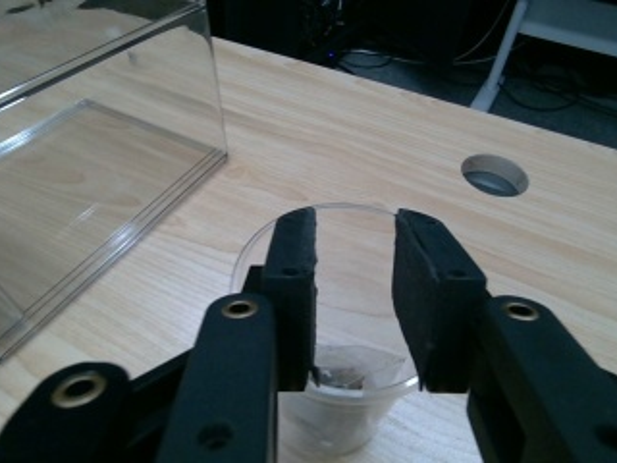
<question>Estimate the camera's range to the surface at [405, 195]. (in inches) Leave out the unit.</question>
<answer>11.6</answer>
<question>Estimate the camera's range to the surface at [567, 159]. (in inches) Leave out the unit.</question>
<answer>13.0</answer>
<question>Estimate the camera's range to the surface at [538, 191]. (in inches) Leave out the unit.</question>
<answer>11.9</answer>
<question>Estimate the camera's range to the surface at [479, 284]. (in inches) Leave out the unit.</question>
<answer>3.0</answer>
<question>Estimate the camera's range to the surface at [120, 27]. (in inches) Leave out the unit.</question>
<answer>11.2</answer>
